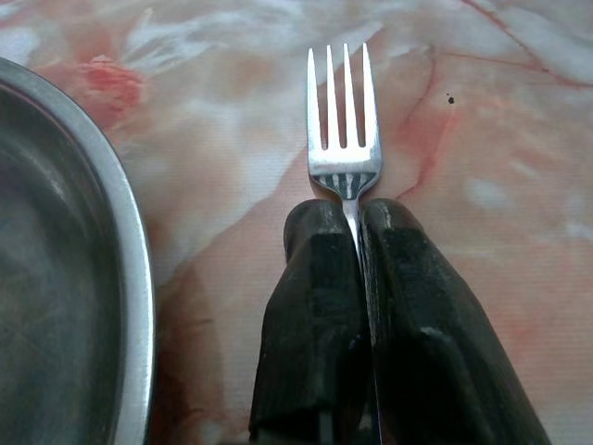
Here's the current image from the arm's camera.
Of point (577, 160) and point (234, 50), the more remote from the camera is point (234, 50).
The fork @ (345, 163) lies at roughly 11.2 cm from the camera.
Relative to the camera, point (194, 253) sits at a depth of 10.8 cm.
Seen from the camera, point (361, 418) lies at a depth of 7.1 cm.
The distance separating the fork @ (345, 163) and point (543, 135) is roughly 7.3 cm.
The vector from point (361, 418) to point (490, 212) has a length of 7.4 cm.
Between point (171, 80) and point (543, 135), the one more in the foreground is point (543, 135).
